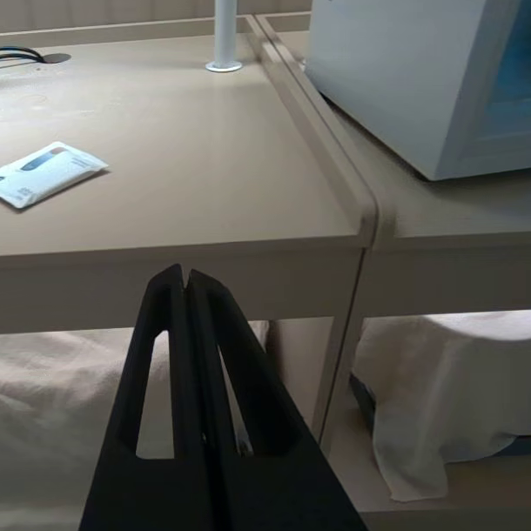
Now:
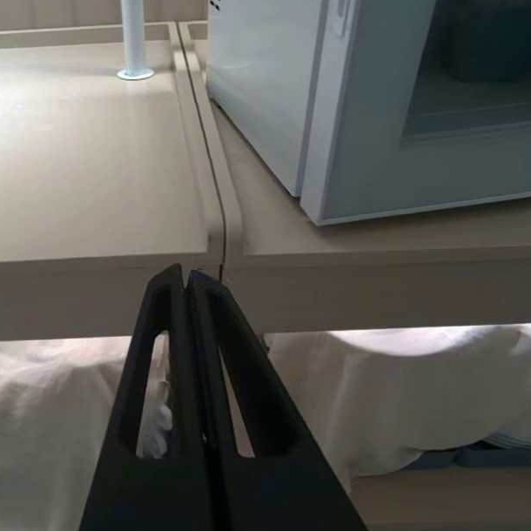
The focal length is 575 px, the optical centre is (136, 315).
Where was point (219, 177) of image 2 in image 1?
[355, 162]
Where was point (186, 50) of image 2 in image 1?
[274, 42]
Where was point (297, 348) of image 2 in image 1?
[391, 334]
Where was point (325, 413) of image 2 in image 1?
[421, 399]
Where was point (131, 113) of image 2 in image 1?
[231, 104]
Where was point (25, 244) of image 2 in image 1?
[172, 230]
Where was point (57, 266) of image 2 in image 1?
[208, 251]
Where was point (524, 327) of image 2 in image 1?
out of view
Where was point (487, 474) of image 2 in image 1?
out of view
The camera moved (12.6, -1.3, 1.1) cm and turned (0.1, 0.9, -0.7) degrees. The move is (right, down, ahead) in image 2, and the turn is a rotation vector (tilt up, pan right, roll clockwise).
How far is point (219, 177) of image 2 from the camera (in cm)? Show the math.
In image 1: (355, 162)
Lens distortion: small
With the camera's turn undone = (355, 162) rotated by (-0.1, -0.9, 0.7) degrees = (346, 167)
Disparity in x = 346 - 219 = 127 px
Pixels from centre = 346 - 136 = 210 px
Depth = (focal length * move right - pixels from centre * move ahead) / disparity = (575 * 12.6 - 210 * 1.1) / 127 = (7245 - 231) / 127 = 7014 / 127 = 55.2 cm
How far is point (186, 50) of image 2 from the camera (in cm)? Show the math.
In image 1: (274, 42)
Lens distortion: small
With the camera's turn undone = (274, 42) rotated by (-0.1, -0.9, 0.7) degrees = (268, 46)
Disparity in x = 268 - 186 = 82 px
Pixels from centre = 268 - 136 = 132 px
Depth = (focal length * move right - pixels from centre * move ahead) / disparity = (575 * 12.6 - 132 * 1.1) / 82 = (7245 - 145.2) / 82 = 7099.8 / 82 = 86.6 cm
